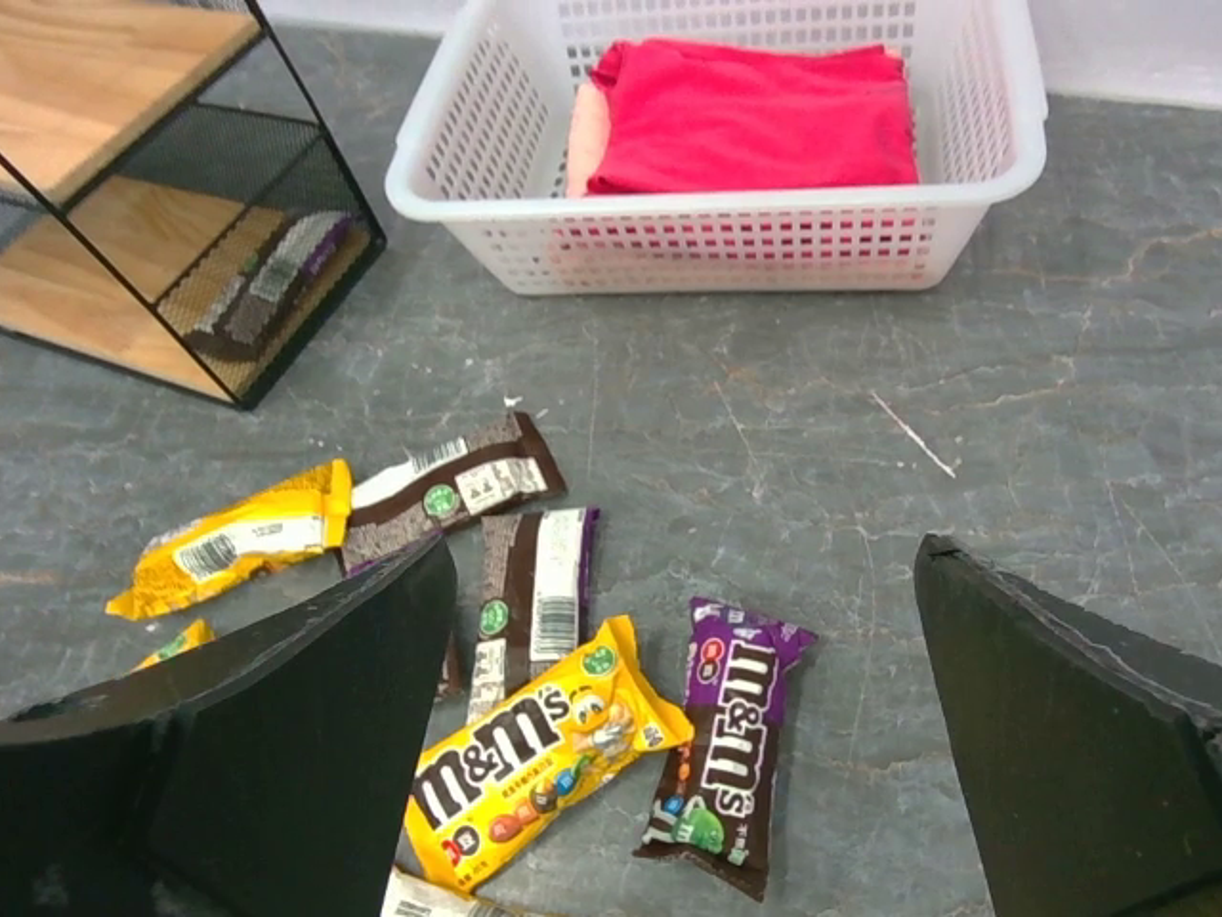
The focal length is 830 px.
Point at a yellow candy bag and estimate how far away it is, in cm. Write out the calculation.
Position in the image: (275, 530)
Opposite edges: (114, 597), (351, 496)
Span in the image = √((351 − 114)² + (597 − 496)²) = 258 px
Real span ≈ 12.8 cm
Distance from the camera = focal length × real span ÷ span in the image = 830 × 12.8 ÷ 258 = 41.2 cm
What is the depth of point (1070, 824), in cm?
9.0
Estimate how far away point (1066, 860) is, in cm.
9.1
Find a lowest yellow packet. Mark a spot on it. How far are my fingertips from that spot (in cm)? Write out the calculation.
Where the fingertips would meet: pixel (682, 554), depth ≈ 15.0 cm
Lowest yellow packet: pixel (573, 726), depth ≈ 35.2 cm
Forward = object depth − fingertip depth = 35.2 − 15.0 = 20.2 cm
Right of the fingertips ≈ -4.8 cm
Down from the fingertips ≈ 9.7 cm
Distance = √(forward² + right² + down²) = √(20.2² + (-4.8)² + 9.7²) = 22.9 cm
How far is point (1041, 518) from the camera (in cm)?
40.6
